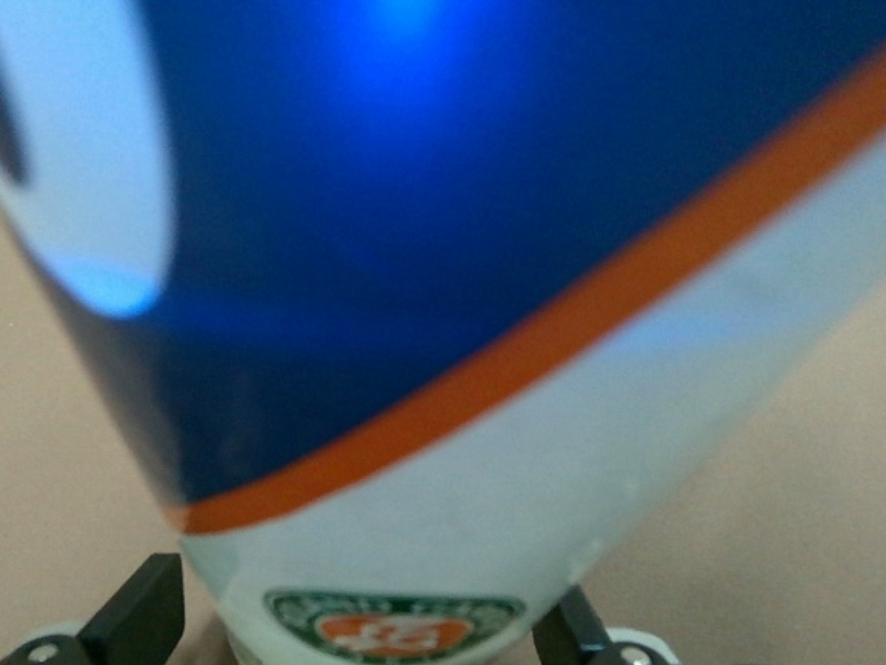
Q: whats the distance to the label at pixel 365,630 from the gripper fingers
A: 5.5 cm
